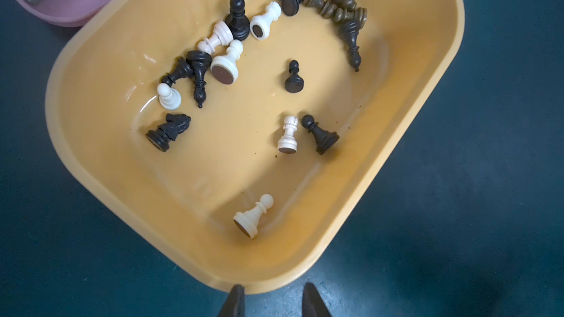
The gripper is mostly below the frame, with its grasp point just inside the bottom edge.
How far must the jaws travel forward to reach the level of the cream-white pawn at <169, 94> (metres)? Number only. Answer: 0.105
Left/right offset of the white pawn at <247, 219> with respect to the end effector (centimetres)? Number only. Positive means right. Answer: -1.8
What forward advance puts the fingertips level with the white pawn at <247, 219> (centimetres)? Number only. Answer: 6.9
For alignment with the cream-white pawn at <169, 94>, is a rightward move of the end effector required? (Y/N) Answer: N.
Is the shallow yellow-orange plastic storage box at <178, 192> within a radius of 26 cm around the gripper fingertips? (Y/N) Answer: Y.
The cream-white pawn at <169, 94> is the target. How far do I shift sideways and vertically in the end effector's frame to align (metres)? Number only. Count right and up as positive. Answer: (-0.073, 0.063)
